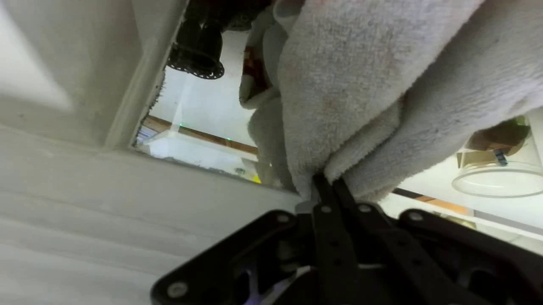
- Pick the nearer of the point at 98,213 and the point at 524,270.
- the point at 524,270
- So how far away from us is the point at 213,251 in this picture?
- 10cm
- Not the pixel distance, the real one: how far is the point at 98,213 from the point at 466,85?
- 16cm
